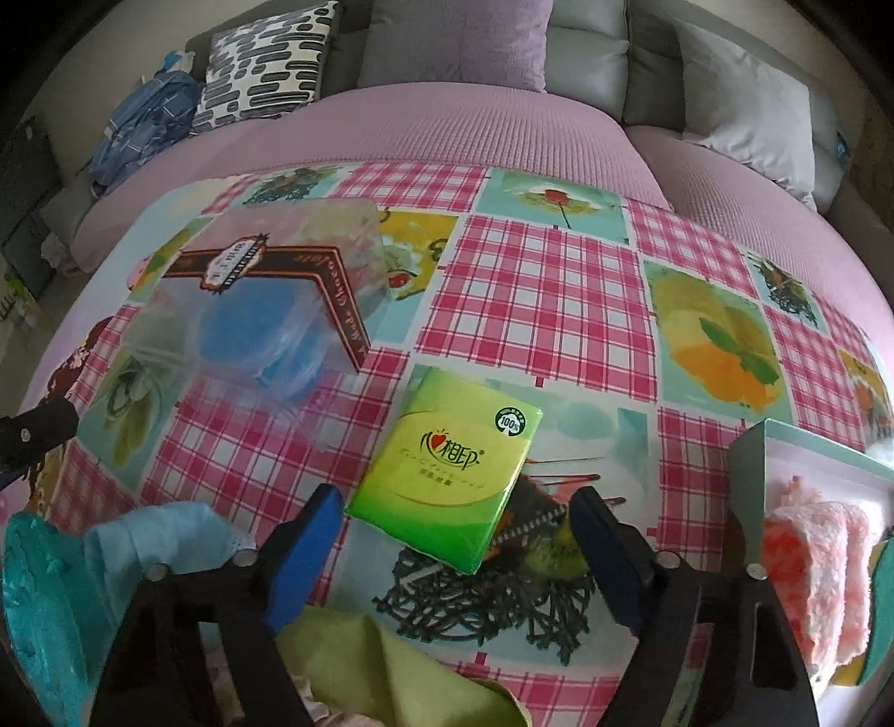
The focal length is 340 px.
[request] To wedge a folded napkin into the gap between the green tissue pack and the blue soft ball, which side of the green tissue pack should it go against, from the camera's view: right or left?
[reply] Left
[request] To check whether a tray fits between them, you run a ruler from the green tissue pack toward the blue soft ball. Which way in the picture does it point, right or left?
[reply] Left
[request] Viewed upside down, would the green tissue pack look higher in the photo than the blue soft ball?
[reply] Yes
